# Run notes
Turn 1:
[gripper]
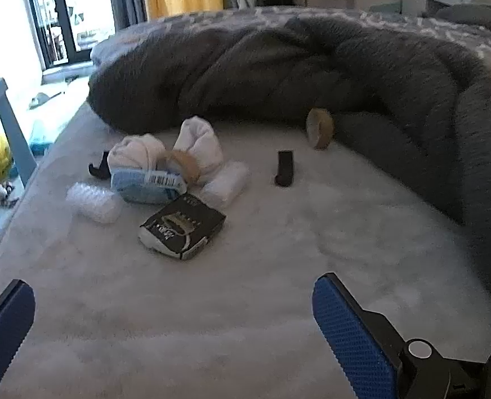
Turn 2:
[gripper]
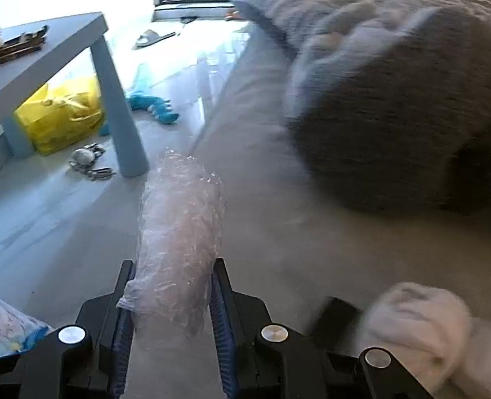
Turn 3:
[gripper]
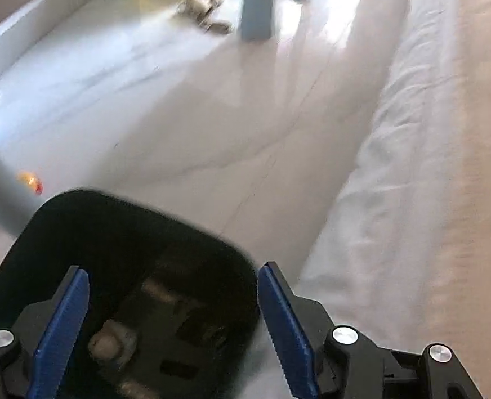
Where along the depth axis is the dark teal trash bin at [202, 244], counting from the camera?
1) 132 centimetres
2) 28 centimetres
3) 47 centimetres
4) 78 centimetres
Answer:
2)
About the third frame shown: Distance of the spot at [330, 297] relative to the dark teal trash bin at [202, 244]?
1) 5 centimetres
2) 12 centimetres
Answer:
2)
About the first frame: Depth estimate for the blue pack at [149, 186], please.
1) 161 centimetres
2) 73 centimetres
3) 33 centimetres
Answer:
3)
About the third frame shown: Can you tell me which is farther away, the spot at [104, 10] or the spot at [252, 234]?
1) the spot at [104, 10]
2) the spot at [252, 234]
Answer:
1)
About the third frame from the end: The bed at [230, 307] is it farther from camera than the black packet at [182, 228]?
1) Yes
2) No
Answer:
2)
